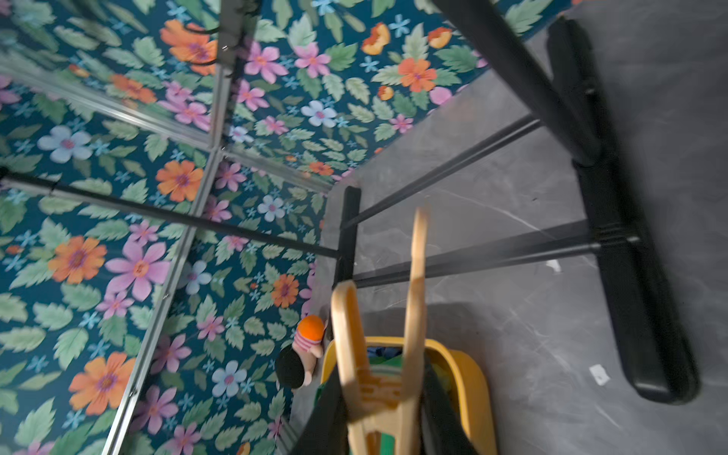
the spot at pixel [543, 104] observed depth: 16.9 centimetres.
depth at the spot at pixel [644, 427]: 21.1 centimetres.
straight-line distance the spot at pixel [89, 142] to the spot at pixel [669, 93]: 112.3 centimetres.
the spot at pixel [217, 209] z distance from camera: 81.9 centimetres.
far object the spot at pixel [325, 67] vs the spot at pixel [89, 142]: The spot at pixel [89, 142].
